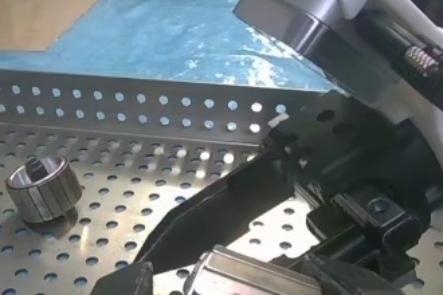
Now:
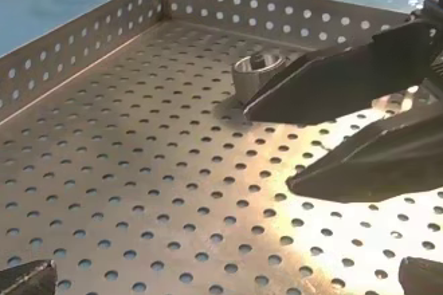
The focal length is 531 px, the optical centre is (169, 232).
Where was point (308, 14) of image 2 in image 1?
[98, 95]
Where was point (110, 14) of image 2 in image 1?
out of view
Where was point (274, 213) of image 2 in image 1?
out of view
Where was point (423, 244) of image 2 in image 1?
out of view
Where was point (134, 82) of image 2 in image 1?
out of view
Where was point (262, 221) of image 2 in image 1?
out of view
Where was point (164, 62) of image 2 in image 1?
out of view
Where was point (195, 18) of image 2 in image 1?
out of view
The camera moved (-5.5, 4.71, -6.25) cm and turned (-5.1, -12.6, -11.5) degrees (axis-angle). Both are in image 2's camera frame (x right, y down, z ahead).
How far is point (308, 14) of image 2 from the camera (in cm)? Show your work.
In image 1: (98, 95)
Lens distortion: too large to triangulate
Depth ≈ 40.6 cm
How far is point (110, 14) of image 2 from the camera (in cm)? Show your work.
In image 1: out of view, so can't triangulate
Depth ≈ 40.1 cm
